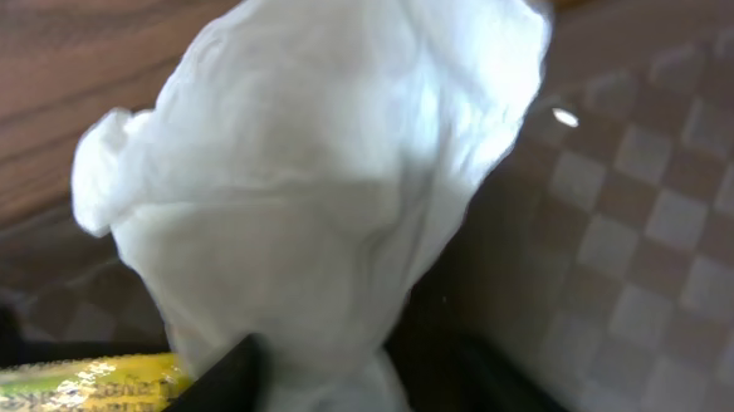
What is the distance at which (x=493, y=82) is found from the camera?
110mm

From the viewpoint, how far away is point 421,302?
10.3 cm

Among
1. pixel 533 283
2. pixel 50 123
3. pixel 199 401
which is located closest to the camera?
pixel 199 401

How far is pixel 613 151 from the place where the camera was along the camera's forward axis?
0.103 m

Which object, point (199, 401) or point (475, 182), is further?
point (475, 182)

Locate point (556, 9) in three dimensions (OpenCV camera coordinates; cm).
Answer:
(5.2, -5.4, 11.3)

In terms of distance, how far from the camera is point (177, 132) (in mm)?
113

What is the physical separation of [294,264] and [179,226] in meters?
0.034

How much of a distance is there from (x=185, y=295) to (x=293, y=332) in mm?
31

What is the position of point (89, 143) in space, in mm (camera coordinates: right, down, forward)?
(-80, -18, 116)

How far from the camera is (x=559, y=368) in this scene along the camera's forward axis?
96 mm

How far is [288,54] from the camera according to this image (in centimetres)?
11.6

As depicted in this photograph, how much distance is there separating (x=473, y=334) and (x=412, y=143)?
0.051 metres

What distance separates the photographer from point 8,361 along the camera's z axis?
10.8 centimetres

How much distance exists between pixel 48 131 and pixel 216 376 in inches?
4.03

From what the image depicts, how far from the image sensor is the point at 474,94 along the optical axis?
0.110 m

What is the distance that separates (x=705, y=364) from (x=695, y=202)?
0.124ft

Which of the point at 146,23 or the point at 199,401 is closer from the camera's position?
the point at 199,401

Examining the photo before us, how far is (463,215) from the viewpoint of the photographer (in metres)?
0.106

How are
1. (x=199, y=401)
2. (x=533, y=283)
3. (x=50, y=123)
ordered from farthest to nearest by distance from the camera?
(x=50, y=123)
(x=533, y=283)
(x=199, y=401)

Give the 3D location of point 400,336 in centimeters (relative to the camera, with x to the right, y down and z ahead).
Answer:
(0.8, 3.3, 10.3)

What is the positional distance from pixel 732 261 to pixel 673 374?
0.100 feet

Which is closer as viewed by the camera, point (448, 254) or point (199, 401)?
point (199, 401)
